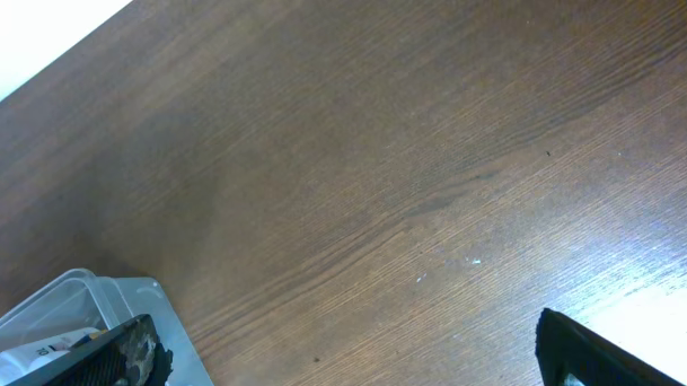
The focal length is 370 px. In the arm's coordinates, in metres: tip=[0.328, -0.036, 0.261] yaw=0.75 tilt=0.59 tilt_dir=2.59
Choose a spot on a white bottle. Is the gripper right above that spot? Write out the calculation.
White bottle: at (24, 359)
Where the gripper would land: (382, 276)
Error right in the picture ≈ -0.306 m
Error up in the picture ≈ -0.073 m
Picture right, in the arm's axes = (cos(yaw), sin(yaw)) = (cos(0.75), sin(0.75)) = (0.732, 0.682)
Picture up, in the arm's axes = (-sin(yaw), cos(yaw)) = (-0.682, 0.732)
Move = error right × picture right + error up × picture up = -0.306 × (0.732, 0.682) + (-0.073) × (-0.682, 0.732) = (-0.174, -0.262) m
Goal = tip + move = (0.328, -0.036) + (-0.174, -0.262) = (0.154, -0.298) m
Distance to move = √((-0.174)² + (-0.262)²) = 0.315 m
Lined up (within 0.02 m)? 0.315 ≥ 0.02, so no
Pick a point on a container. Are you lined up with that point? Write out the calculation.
Container: at (84, 300)
Where the gripper would land: (382, 276)
Error right in the picture ≈ -0.269 m
Error up in the picture ≈ -0.024 m
Picture right, in the arm's axes = (cos(yaw), sin(yaw)) = (cos(0.75), sin(0.75)) = (0.732, 0.682)
Picture up, in the arm's axes = (-sin(yaw), cos(yaw)) = (-0.682, 0.732)
Move = error right × picture right + error up × picture up = -0.269 × (0.732, 0.682) + (-0.024) × (-0.682, 0.732) = (-0.181, -0.201) m
Goal = tip + move = (0.328, -0.036) + (-0.181, -0.201) = (0.147, -0.237) m
Distance to move = √((-0.181)² + (-0.201)²) = 0.270 m
Lined up (within 0.02 m)? 0.270 ≥ 0.02, so no
